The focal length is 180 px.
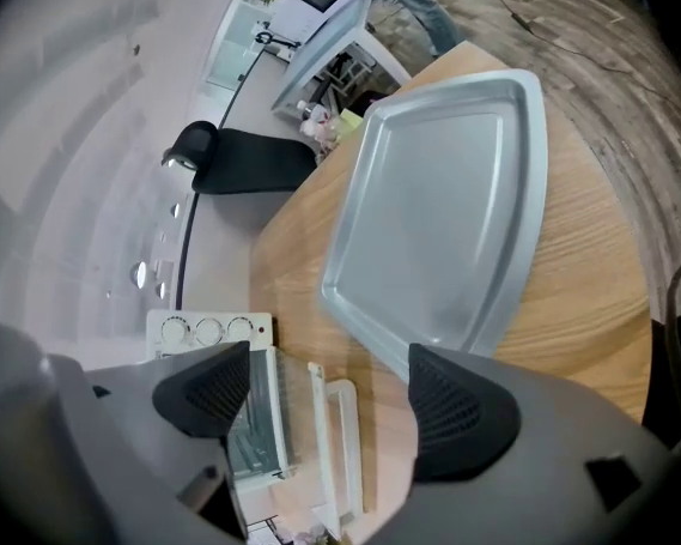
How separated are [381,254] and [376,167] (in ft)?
0.40

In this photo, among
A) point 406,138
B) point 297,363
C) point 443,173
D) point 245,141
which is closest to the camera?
point 443,173

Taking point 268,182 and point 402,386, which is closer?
point 402,386

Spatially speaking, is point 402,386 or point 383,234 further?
point 383,234

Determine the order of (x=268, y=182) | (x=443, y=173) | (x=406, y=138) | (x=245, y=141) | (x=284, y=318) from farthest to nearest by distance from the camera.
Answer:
(x=245, y=141) > (x=268, y=182) > (x=284, y=318) > (x=406, y=138) > (x=443, y=173)

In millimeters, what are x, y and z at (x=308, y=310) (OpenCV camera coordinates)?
(-57, 68, 315)

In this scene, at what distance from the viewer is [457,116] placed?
13.7 cm

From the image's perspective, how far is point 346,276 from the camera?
9.90 inches

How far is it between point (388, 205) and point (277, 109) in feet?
4.19

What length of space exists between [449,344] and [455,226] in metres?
0.10

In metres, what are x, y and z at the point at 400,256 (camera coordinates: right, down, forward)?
(0.065, -0.016, 0.192)

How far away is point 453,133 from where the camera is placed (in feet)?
0.47

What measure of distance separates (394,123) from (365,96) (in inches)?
32.37

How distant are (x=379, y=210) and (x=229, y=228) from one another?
632 mm

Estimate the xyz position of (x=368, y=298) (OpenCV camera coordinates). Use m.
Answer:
(0.034, 0.032, 0.221)

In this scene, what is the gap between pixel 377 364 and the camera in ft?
0.66

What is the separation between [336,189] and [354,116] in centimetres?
68.9

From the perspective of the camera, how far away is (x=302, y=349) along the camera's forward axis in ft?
1.04

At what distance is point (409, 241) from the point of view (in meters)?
0.18

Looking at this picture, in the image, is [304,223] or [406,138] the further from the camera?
[304,223]

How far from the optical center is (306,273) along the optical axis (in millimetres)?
327

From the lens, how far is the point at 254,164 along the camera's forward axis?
22.31 inches

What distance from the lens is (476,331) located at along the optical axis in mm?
130
